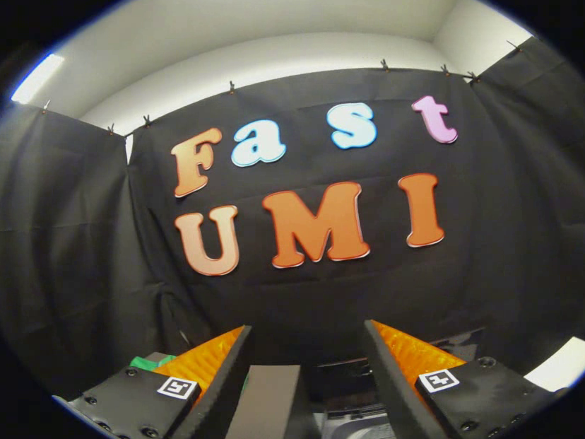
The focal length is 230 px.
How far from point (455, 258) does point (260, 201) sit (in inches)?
33.81

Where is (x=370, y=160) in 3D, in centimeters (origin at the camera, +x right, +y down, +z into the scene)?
(31.1, -28.0, 87.2)

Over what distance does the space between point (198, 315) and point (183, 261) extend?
1.120ft

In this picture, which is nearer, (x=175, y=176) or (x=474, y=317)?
(x=474, y=317)

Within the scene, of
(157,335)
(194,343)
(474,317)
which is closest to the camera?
(474,317)

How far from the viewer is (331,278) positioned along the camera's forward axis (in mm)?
869

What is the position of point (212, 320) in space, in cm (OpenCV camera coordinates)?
(-41.9, 58.1, 102.7)

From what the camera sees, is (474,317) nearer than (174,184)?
Yes

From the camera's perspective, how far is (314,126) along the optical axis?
0.95 meters

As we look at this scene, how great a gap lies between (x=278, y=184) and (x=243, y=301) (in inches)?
24.14

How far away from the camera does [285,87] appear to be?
3.334 feet

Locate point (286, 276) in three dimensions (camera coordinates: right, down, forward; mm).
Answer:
(-26, 267, 917)

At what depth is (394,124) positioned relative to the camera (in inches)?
33.90

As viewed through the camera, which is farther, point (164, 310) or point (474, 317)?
point (164, 310)

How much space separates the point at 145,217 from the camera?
109.5 cm

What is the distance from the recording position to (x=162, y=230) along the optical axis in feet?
3.60

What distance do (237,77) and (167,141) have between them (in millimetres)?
595

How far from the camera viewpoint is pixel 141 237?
1058mm

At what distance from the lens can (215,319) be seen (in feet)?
3.33

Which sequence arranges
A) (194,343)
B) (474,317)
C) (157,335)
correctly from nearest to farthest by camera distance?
(474,317) → (157,335) → (194,343)

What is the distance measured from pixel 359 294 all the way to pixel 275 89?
1.19 meters

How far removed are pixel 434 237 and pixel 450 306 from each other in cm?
36.1

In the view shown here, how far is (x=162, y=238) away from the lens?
1.10 metres
